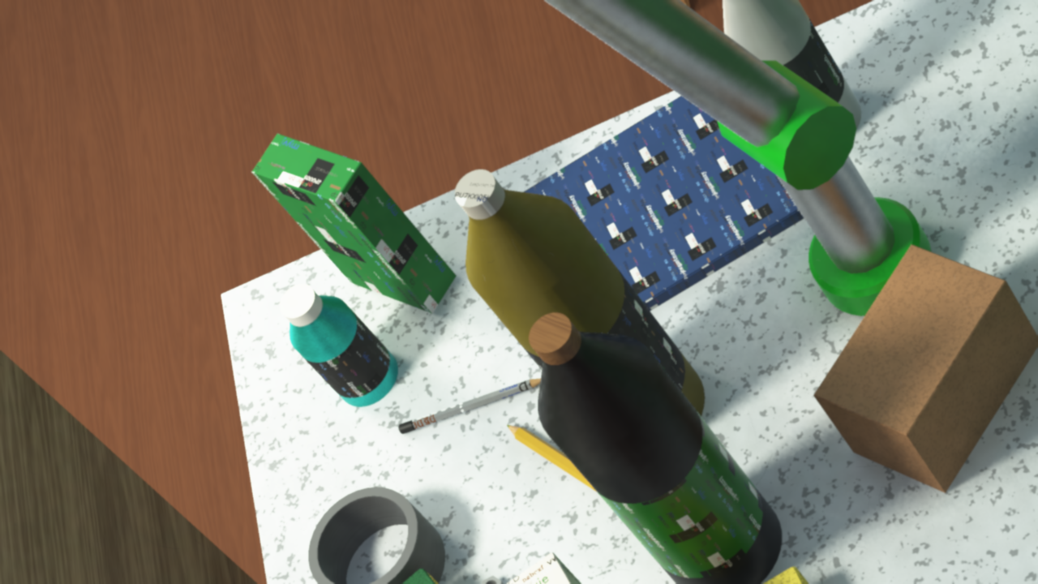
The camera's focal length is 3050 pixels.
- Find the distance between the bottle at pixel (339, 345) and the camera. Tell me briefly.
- Depth: 2.34 m.
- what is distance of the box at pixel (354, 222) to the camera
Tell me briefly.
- Maybe 2.32 m.
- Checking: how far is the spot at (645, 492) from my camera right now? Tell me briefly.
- Somewhere near 2.04 m.
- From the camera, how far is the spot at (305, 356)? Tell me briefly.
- Maybe 2.35 m.
